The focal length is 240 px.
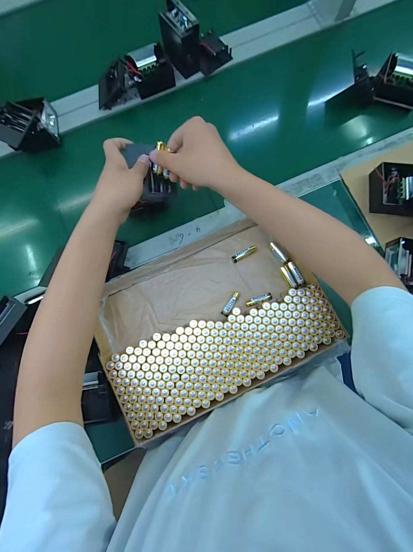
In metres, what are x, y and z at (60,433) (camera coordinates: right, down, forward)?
(-0.155, 0.166, 0.254)

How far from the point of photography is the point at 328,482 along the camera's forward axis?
185mm

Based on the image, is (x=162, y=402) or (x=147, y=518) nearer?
(x=147, y=518)

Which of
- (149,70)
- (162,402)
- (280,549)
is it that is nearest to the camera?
(280,549)

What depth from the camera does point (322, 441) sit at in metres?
0.219

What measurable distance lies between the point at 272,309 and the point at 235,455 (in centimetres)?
21.5

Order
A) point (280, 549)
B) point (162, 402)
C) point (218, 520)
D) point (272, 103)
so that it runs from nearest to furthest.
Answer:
point (280, 549)
point (218, 520)
point (162, 402)
point (272, 103)

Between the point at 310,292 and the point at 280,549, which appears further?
the point at 310,292

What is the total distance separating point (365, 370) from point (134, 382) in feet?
1.065

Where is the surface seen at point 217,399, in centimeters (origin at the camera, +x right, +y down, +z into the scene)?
(1.8, 19.6, 38.1)

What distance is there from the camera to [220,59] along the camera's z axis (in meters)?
0.543

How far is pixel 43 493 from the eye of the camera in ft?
0.716

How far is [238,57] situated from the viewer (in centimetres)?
56.2

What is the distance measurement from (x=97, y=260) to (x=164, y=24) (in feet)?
1.685

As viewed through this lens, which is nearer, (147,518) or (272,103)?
(147,518)

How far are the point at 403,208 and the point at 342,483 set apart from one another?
47.1 cm

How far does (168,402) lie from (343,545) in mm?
276

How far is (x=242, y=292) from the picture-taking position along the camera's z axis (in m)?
0.447

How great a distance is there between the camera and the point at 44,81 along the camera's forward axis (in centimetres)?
81.7

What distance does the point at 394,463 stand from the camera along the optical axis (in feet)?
0.585

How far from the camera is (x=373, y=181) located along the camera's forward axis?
18.38 inches

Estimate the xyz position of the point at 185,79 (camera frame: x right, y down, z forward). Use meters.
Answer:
(-0.048, -0.449, 0.550)

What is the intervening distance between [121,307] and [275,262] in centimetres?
30.2
